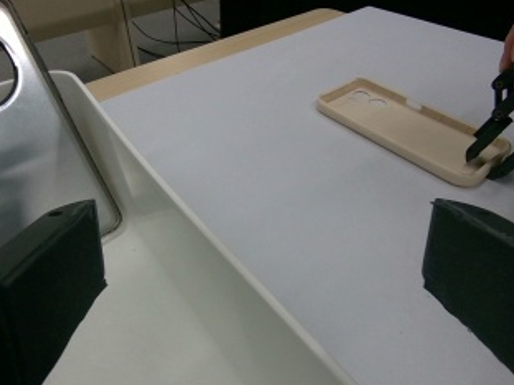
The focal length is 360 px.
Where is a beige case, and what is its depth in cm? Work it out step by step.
Position in the image: (415, 131)
Edge pixels: (325, 94), (490, 166)
Size in the image = √((490 − 325)² + (166 − 94)²) = 180 px
True size ≈ 16.7 cm
Distance from the camera = focal length × true size / size in the image = 360 × 16.7 / 180 = 33.4 cm
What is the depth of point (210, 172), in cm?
30.7
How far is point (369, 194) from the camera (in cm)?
28.5
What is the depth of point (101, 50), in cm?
190.6
